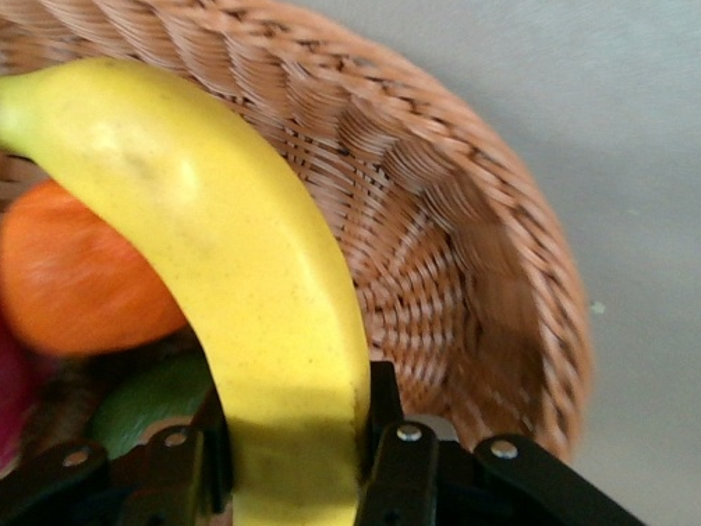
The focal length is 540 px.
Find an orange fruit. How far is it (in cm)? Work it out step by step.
Location: (74, 275)
Edge pixels: (9, 210), (125, 349)
Apparent size = √((125 − 9)² + (349 − 210)²) = 181 px
Actual size ≈ 6.0 cm
Depth = focal length × actual size ÷ apparent size = 540 × 6.0 ÷ 181 = 17.9 cm
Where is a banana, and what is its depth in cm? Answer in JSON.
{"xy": [212, 261], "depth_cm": 11.8}
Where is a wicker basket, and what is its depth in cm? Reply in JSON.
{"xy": [450, 275], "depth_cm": 22.9}
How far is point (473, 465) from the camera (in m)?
0.111
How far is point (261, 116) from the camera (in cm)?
21.7
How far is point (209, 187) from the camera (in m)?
0.114
